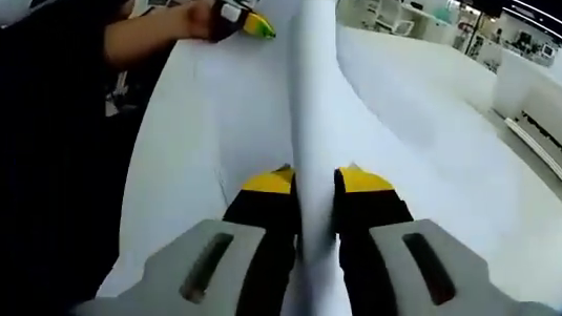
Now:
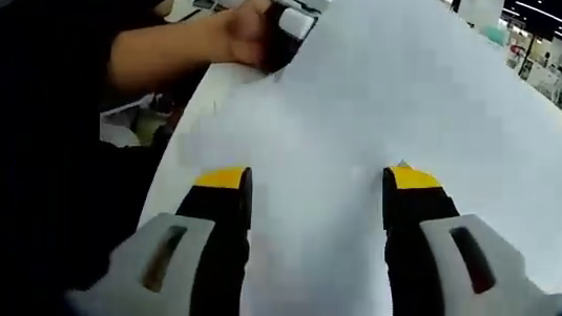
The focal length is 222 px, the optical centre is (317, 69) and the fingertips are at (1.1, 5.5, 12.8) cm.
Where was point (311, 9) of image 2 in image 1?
out of view
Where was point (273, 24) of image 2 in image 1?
[217, 14]
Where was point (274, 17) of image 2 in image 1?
[217, 10]
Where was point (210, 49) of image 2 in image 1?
[177, 30]
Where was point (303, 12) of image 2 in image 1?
[236, 5]
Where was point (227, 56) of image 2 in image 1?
[189, 33]
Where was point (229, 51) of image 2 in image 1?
[190, 31]
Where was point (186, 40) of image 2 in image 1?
[160, 26]
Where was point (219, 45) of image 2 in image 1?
[183, 27]
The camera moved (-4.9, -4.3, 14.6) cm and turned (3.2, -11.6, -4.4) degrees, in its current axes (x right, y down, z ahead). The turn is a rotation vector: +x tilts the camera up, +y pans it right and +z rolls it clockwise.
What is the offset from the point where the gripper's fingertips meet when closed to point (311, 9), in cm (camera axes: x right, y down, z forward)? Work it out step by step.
Same point in image 1: out of view, so can't triangulate
Depth ~ 24.8 cm
Right of the camera = (x - centre x) * depth / focal length = (311 - 317) * 24.8 / 222 = -0.7 cm
Down from the camera = (y - centre y) * depth / focal length = (9 - 69) * 24.8 / 222 = -6.7 cm
From the fingertips = (right, down, depth) - fingertips = (-0.7, -6.7, 24.8) - (1.1, 5.5, 12.8) = (-1.8, -12.2, 12.0) cm
Between the fingers? no
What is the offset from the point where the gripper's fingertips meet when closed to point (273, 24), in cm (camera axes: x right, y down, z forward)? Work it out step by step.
Same point in image 1: (217, 14)
Lens distortion: too large to triangulate
Depth ~ 26.1 cm
Right of the camera ~ -5.3 cm
Down from the camera ~ -5.4 cm
From the fingertips = (right, down, depth) - fingertips = (-5.3, -5.4, 26.1) - (1.1, 5.5, 12.8) = (-6.4, -10.9, 13.3) cm
Between the fingers? no
